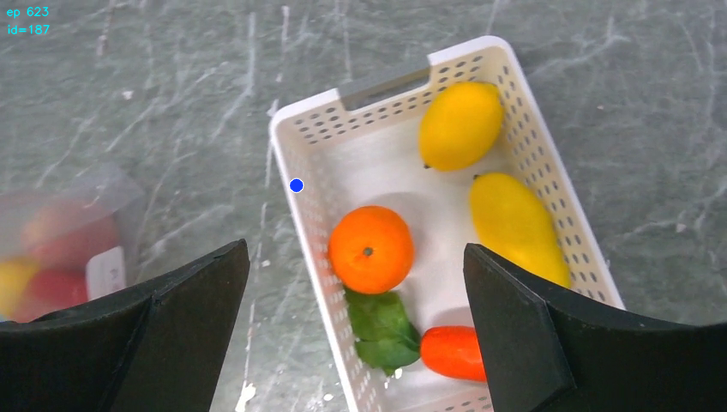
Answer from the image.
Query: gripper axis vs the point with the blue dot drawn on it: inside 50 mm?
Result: no
